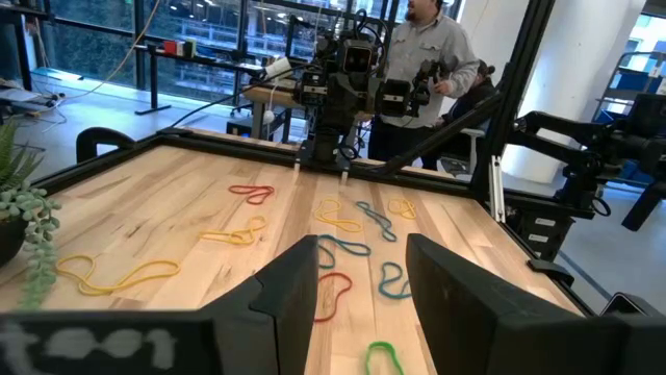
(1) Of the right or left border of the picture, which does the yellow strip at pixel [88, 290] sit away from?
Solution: Right.
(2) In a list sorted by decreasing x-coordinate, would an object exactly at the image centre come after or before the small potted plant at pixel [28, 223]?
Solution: Before.
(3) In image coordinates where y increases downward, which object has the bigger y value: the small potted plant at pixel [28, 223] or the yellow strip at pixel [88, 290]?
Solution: The yellow strip.
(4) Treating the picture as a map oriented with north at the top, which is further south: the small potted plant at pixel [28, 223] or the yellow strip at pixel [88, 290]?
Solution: The yellow strip.
